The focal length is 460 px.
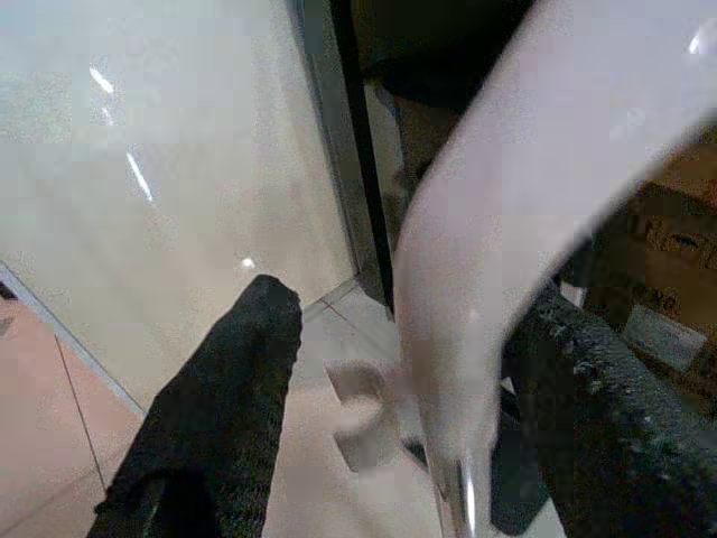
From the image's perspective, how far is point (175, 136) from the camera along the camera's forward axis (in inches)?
26.68

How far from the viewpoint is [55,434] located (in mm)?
881

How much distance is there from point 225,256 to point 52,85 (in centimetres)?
36.2

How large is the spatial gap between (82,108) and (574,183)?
0.69 meters

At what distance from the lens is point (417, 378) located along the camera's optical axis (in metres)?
0.09

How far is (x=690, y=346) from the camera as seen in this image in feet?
2.08

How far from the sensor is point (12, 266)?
0.62 meters

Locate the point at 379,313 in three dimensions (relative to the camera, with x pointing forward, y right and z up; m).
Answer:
(0.951, 0.040, -0.098)

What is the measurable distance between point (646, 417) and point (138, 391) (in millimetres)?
922

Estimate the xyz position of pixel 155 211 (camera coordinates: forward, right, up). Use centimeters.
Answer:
(71.0, -32.6, 8.8)

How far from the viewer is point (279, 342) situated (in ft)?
0.27

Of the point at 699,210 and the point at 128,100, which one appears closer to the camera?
the point at 699,210

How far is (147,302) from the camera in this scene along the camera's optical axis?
768 mm

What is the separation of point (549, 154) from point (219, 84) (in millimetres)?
718

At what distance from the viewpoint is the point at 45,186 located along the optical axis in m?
0.61

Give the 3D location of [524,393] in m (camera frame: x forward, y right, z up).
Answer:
(0.085, 0.031, -0.024)

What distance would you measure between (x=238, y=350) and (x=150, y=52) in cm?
67.6

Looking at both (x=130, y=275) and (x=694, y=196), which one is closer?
(x=694, y=196)

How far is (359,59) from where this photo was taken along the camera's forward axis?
686 millimetres

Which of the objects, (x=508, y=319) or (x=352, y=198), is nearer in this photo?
(x=508, y=319)

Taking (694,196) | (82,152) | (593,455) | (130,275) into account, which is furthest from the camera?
(130,275)

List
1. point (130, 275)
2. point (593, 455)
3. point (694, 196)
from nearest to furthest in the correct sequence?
point (593, 455)
point (694, 196)
point (130, 275)

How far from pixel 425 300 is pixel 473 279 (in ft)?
0.03
